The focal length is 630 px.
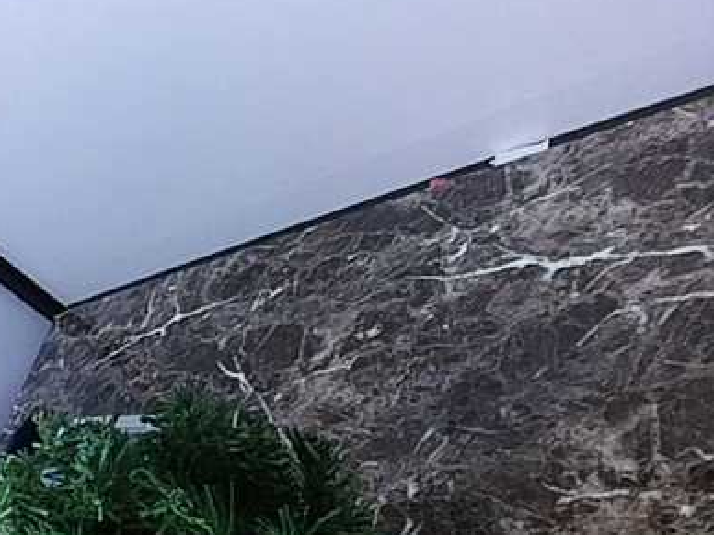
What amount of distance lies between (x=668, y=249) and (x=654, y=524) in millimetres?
209

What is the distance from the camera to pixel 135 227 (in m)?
0.834

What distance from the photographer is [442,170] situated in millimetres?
682

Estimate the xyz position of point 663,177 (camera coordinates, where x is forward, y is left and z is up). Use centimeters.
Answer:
(49.0, -26.1, 7.4)

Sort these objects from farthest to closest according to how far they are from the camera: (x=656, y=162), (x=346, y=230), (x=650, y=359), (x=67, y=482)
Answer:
(x=346, y=230) → (x=656, y=162) → (x=650, y=359) → (x=67, y=482)

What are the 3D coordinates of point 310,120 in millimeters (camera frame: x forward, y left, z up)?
(654, 48, 155)

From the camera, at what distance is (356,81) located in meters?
0.610

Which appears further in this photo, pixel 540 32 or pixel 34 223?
pixel 34 223

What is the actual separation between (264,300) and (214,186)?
0.166 m

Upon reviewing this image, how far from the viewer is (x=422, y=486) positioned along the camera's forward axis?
0.443 m

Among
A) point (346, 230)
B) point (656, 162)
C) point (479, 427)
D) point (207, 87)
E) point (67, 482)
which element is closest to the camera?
point (67, 482)

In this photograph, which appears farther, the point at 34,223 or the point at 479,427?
the point at 34,223

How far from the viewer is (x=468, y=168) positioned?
66.5 cm

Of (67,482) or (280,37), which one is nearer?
(67,482)

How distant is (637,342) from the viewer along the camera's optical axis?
0.418m

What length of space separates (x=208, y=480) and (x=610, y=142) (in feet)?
1.547

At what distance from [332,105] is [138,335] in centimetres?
39.8

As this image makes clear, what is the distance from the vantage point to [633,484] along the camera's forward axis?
0.359m

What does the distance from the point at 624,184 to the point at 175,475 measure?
44.3 cm

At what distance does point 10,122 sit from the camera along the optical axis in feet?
2.316

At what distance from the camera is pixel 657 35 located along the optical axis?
0.514 metres

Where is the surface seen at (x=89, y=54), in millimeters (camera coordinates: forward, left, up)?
(616, 286, 236)

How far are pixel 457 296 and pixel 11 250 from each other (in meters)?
0.763
